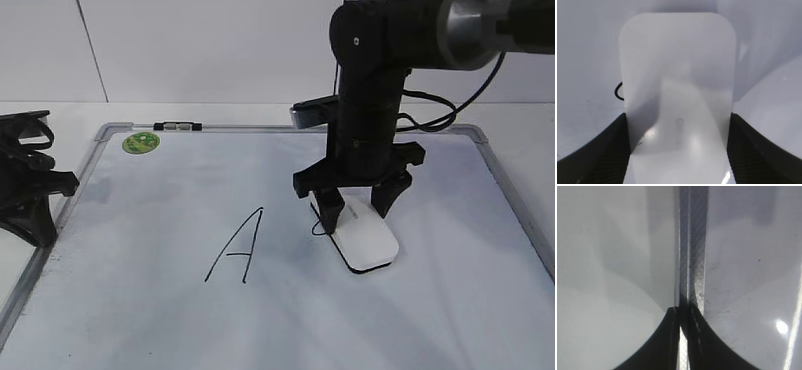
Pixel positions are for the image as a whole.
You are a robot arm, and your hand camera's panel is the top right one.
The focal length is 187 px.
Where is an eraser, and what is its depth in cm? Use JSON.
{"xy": [677, 77], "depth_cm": 10.5}
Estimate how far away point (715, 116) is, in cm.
11.2
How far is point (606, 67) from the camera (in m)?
0.142
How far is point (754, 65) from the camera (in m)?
0.142
